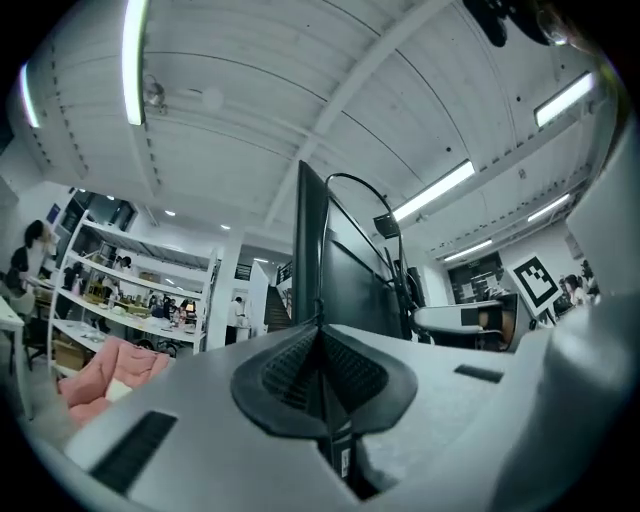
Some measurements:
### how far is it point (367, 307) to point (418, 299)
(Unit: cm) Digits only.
34

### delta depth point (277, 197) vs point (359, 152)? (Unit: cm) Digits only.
38

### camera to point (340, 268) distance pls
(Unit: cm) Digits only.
30

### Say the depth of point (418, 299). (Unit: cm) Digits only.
53

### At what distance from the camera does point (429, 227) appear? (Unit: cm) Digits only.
265

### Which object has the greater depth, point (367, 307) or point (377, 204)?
point (377, 204)

